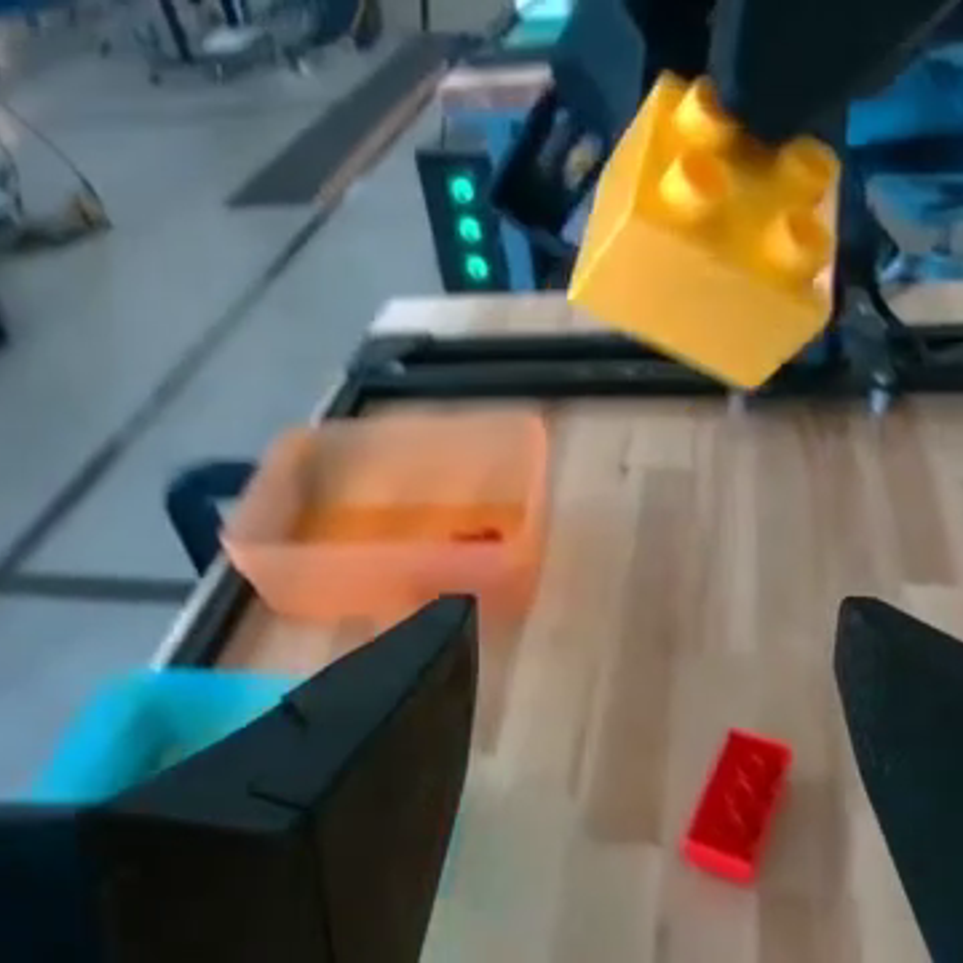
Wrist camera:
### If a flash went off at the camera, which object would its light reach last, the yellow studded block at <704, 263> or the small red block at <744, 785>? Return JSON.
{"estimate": "the small red block"}

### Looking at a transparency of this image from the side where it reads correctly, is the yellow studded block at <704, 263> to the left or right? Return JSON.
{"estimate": "right"}

